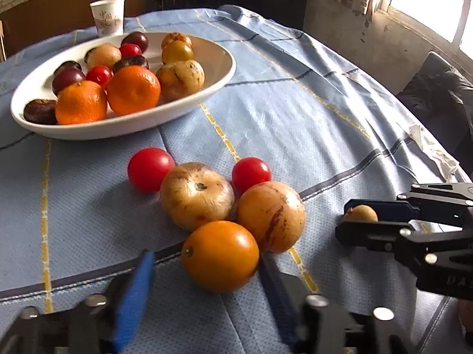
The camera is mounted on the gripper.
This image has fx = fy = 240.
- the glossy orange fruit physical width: 3.6 cm.
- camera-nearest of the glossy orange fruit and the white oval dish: The glossy orange fruit.
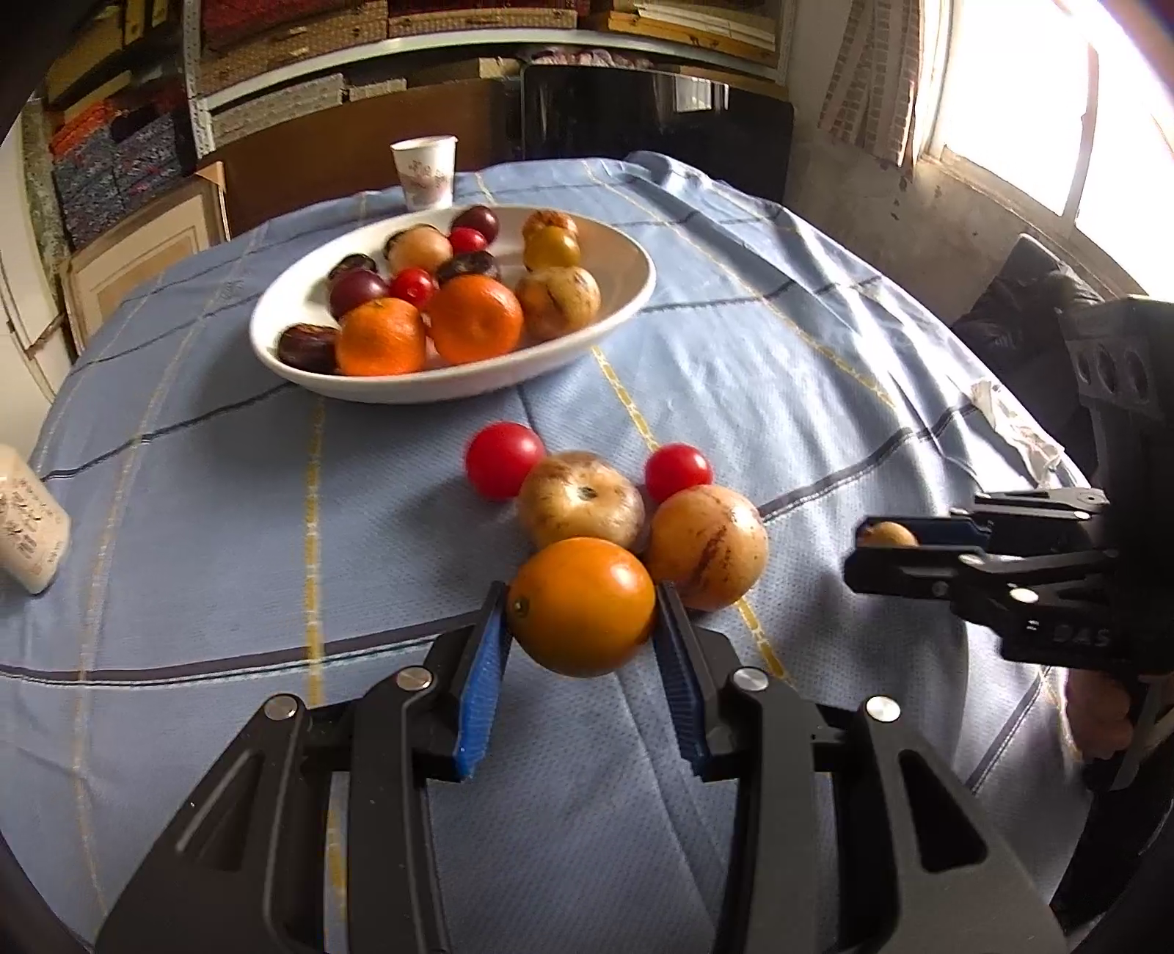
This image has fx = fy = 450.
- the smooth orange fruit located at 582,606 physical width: 3.7 cm.
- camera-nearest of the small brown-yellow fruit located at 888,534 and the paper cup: The small brown-yellow fruit.
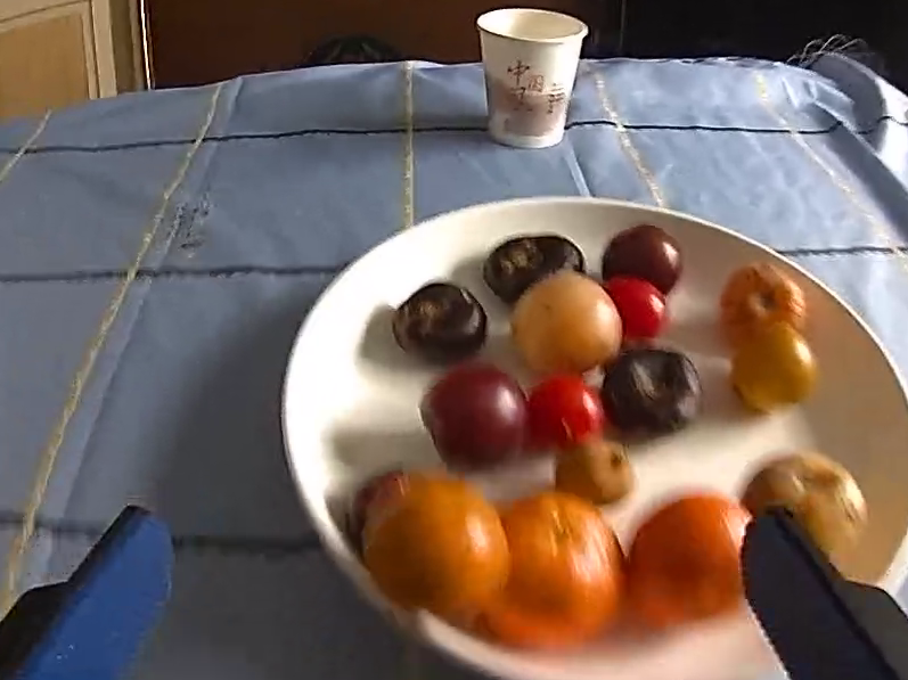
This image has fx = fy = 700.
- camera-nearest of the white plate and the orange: The orange.
